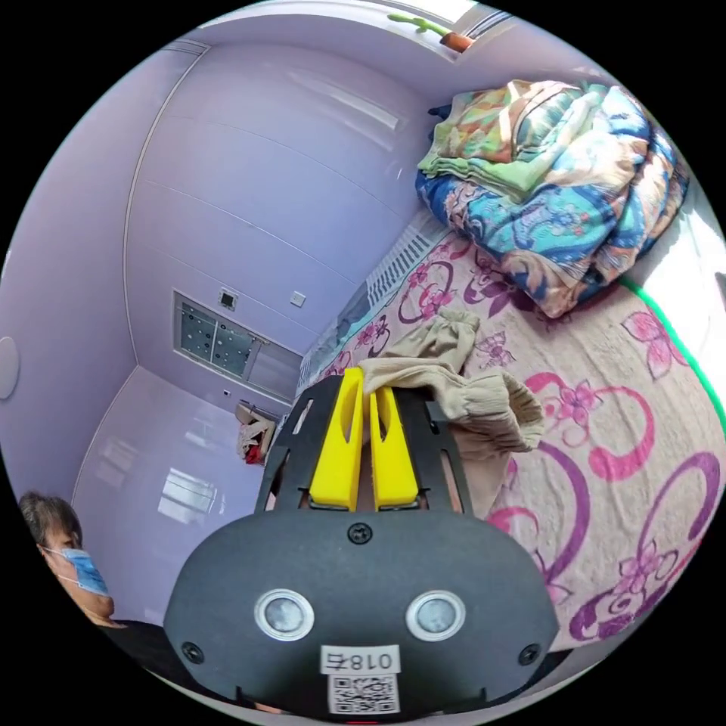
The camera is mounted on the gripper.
I need to know which is nearer the camera, the surface at (210, 509) or the surface at (221, 314). -> the surface at (221, 314)
I need to know which is nearer the camera, the surface at (274, 359) or the surface at (253, 532). -> the surface at (253, 532)
I need to know which is nearer the camera, the surface at (347, 323) or the surface at (491, 365). -> the surface at (491, 365)
Determine the distance from the surface at (491, 365) to the surface at (221, 314). (Unit: m) -> 2.02 m
Estimate the real-world distance between the surface at (210, 509) and the surface at (347, 323). (Unit: m) -> 2.77 m
What depth would a depth sensor at the camera report for the surface at (280, 404), in m? -> 2.48 m
How far is the surface at (253, 532) to the surface at (274, 359), in m? -> 2.16 m
